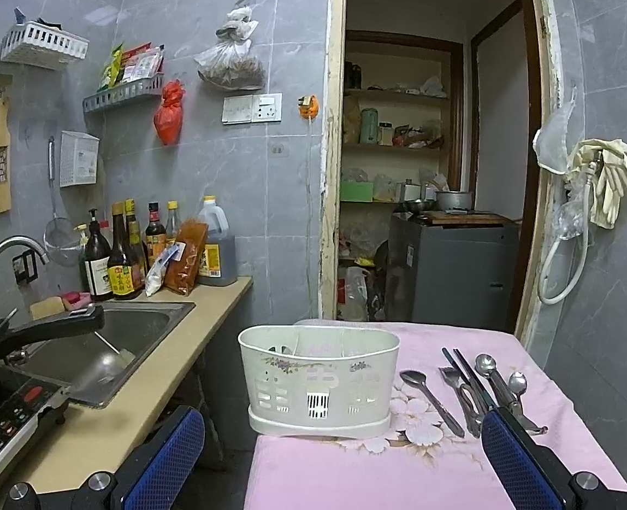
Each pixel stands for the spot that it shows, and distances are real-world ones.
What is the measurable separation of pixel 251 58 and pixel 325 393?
83.8 centimetres

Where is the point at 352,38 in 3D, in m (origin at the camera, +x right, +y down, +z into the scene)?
(0.212, -1.460, 1.897)

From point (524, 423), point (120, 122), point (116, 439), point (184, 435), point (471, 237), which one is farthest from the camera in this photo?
point (471, 237)

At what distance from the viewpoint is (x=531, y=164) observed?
3.143 ft

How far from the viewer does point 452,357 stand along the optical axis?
0.548m

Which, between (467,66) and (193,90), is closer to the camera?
(193,90)

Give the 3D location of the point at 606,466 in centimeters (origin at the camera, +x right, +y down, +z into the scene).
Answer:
(38.0, 25.5, 24.2)

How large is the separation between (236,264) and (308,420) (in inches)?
27.28

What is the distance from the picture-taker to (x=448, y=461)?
0.318m

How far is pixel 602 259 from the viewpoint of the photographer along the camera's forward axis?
28.78 inches

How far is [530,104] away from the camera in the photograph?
922 mm

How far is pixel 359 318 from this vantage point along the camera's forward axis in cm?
190.6

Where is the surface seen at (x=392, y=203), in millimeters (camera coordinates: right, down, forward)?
(508, -345, 2153)

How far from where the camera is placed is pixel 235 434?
1.130 meters

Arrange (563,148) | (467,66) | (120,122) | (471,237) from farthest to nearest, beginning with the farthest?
(467,66) → (471,237) → (120,122) → (563,148)

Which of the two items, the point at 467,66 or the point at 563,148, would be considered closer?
the point at 563,148

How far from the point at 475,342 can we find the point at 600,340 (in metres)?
0.533

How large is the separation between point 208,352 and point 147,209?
51.5 centimetres

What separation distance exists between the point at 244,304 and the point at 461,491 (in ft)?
2.774

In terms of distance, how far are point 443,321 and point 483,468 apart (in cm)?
113.1

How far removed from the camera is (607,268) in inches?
27.82

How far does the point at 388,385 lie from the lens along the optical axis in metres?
0.363

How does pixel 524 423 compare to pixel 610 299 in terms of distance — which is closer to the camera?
pixel 524 423
